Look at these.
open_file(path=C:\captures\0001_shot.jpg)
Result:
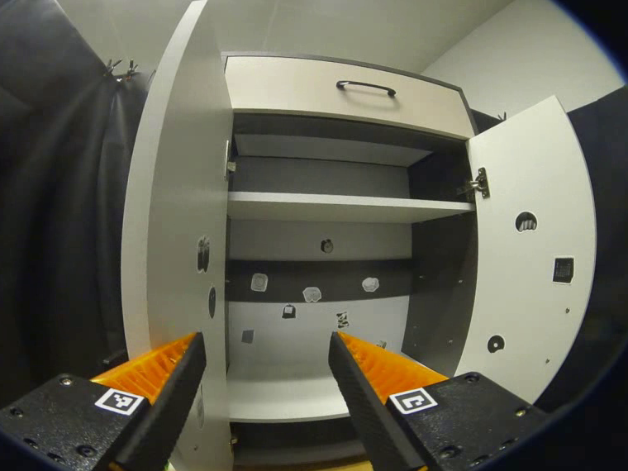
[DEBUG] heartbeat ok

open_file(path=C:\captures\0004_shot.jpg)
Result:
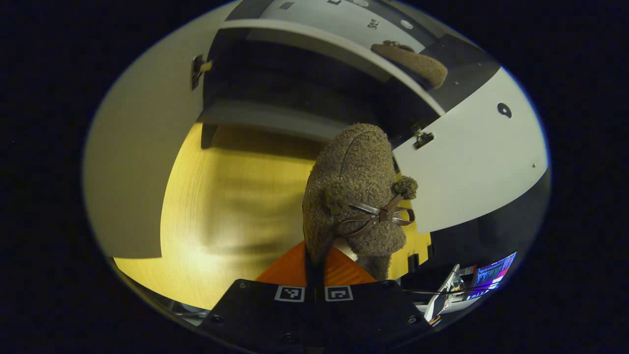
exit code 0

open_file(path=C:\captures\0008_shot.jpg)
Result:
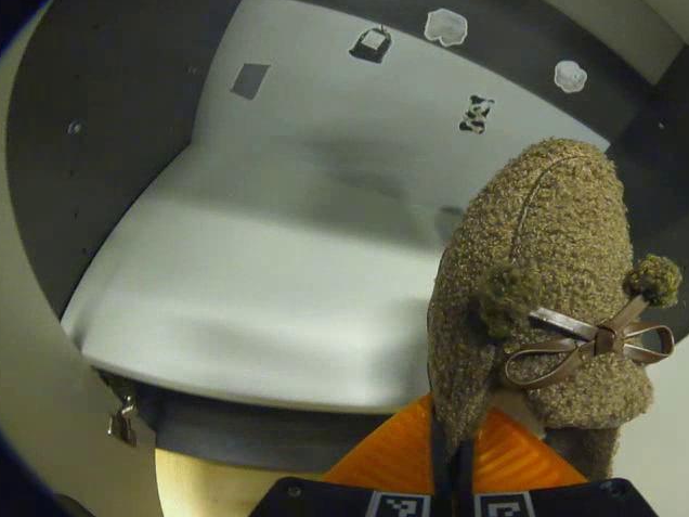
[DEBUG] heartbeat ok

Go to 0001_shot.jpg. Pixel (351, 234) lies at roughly 64 cm from the camera.
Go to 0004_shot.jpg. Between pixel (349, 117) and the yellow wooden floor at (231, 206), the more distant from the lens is pixel (349, 117).
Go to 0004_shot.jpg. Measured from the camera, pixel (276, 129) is 27 cm away.
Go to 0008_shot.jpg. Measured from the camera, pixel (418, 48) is 27 cm away.
